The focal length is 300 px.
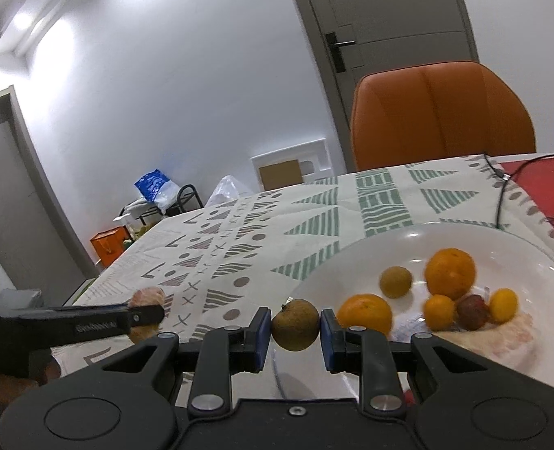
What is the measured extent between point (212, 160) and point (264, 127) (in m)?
0.418

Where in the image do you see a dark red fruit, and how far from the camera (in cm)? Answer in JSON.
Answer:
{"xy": [472, 311], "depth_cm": 16.5}

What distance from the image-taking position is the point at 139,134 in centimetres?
193.6

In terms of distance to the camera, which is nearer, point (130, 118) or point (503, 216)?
point (503, 216)

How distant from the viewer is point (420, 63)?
1326mm

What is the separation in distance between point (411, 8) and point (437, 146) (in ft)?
3.689

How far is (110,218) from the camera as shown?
238.1 centimetres

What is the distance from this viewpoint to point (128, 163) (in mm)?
2071

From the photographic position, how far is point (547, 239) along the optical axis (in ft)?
0.644

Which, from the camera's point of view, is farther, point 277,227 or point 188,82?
point 188,82

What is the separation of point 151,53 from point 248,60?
26.57 inches

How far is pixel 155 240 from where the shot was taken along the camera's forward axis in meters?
0.567

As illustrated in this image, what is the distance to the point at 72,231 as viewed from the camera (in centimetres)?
239.0

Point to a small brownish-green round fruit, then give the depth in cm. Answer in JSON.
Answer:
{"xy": [295, 325], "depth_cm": 12.4}

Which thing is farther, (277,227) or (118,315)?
(277,227)

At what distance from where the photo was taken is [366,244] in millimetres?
255

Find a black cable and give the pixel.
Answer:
(501, 200)

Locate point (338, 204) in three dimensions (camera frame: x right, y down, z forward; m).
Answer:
(0.085, -0.029, 0.418)

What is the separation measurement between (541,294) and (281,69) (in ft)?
5.498

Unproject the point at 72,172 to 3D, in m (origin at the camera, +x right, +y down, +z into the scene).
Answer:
(-1.840, -0.492, 2.252)
